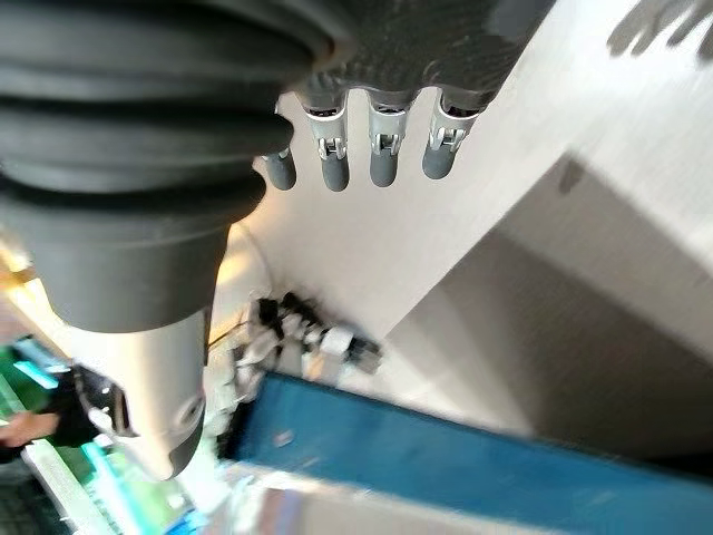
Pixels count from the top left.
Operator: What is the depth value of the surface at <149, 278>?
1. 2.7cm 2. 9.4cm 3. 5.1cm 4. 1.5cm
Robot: 2. 9.4cm
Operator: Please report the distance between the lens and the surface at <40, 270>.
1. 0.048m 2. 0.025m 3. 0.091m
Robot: 3. 0.091m
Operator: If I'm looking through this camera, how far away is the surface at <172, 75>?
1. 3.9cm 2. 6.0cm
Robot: 2. 6.0cm
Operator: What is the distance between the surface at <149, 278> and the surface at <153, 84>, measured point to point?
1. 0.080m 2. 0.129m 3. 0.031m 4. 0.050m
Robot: 4. 0.050m
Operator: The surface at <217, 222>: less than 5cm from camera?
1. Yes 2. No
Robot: 2. No
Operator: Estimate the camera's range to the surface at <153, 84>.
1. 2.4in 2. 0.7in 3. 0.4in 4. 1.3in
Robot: 1. 2.4in
